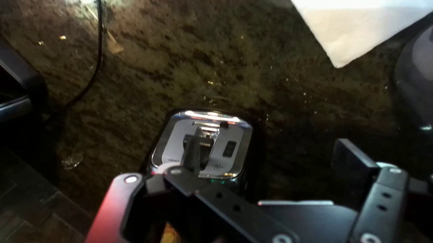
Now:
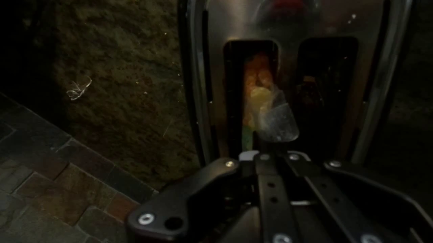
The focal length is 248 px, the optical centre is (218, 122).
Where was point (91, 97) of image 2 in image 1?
[80, 167]
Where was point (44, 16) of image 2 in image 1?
[57, 114]
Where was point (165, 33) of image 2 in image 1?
[140, 142]
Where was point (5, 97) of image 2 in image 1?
[13, 155]
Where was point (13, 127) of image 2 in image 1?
[15, 182]
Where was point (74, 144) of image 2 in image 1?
[59, 196]
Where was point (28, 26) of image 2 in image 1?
[45, 119]
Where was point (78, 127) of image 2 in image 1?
[65, 184]
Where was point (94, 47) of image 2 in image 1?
[89, 139]
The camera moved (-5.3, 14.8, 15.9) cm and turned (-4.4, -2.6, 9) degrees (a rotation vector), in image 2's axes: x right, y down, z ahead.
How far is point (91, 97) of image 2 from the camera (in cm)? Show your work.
In image 1: (80, 167)
Lens distortion: small
Corrected for the turn = (80, 167) rotated by (4.4, 2.6, -9) degrees = (103, 166)
Shift in y = 166 − 97 = 69 px
Pixels from centre = 166 − 122 = 44 px
Depth = (focal length × move down − pixels from centre × move ahead) ÷ shift = (248 × 14.8 − 44 × 15.9) ÷ 69 = (3670.4 − 699.6) ÷ 69 = 2970.8 ÷ 69 = 43.1 cm
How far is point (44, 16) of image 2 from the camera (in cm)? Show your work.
In image 1: (57, 114)
Lens distortion: small
Corrected for the turn = (57, 114) rotated by (4.4, 2.6, -9) degrees = (72, 119)
Shift in y = 119 − 16 = 103 px
Pixels from centre = 119 − 122 = -3 px
Depth = (focal length × move down − pixels from centre × move ahead) ÷ shift = (248 × 14.8 − (-3) × 15.9) ÷ 103 = (3670.4 − (-47.7)) ÷ 103 = 3718.1 ÷ 103 = 36.1 cm
